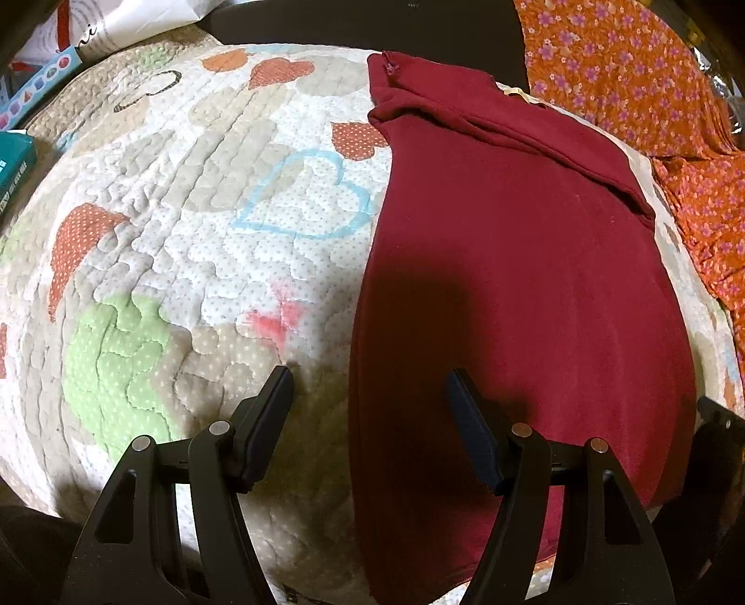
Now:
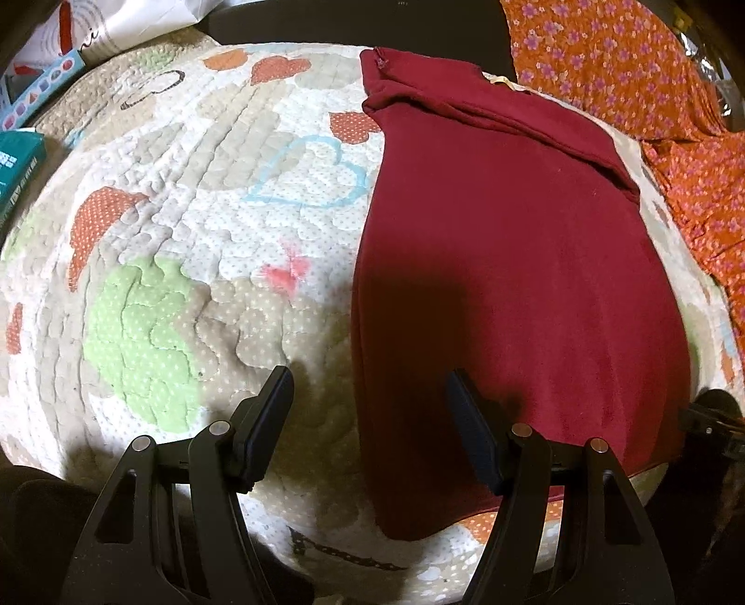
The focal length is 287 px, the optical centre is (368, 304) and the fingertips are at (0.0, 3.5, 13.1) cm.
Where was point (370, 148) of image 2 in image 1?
[376, 166]
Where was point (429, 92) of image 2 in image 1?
[440, 103]
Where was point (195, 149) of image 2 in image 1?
[183, 161]
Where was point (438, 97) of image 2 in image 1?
[451, 108]
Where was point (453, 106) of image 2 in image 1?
[466, 119]
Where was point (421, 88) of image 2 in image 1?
[432, 98]
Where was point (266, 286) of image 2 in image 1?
[252, 337]
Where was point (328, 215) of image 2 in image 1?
[326, 249]
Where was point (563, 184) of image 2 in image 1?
[582, 211]
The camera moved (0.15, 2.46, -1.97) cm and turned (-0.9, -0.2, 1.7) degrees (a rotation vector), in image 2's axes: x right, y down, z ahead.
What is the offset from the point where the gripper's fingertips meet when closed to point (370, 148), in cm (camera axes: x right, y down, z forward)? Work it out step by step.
Same point in image 1: (376, 166)
Lens distortion: too large to triangulate
Depth ≈ 22.1 cm
Right of the camera ≈ 0.2 cm
Down from the camera ≈ -13.4 cm
Offset = (right, down, depth) - fingertips = (0.2, -13.4, 22.1) - (0.0, 3.5, 13.1) = (0.2, -16.9, 9.0) cm
Between the fingers? no
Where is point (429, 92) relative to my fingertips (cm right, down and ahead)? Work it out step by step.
Same point in image 1: (440, 103)
Lens distortion: too large to triangulate
Depth ≈ 22.1 cm
Right of the camera ≈ 6.0 cm
Down from the camera ≈ -20.9 cm
Offset = (right, down, depth) - fingertips = (6.0, -20.9, 22.1) - (0.0, 3.5, 13.1) = (6.0, -24.4, 9.0) cm
Between the fingers? no
